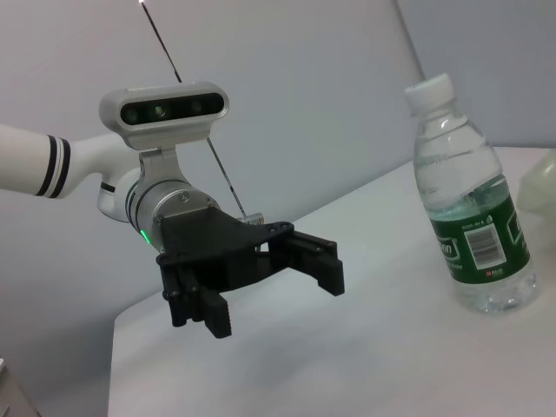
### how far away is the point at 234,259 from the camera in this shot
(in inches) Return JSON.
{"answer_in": 12.5}

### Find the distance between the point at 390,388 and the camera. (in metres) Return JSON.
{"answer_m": 0.369}

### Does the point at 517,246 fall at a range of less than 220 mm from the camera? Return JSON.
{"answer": false}

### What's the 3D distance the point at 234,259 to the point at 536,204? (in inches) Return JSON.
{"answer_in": 10.2}

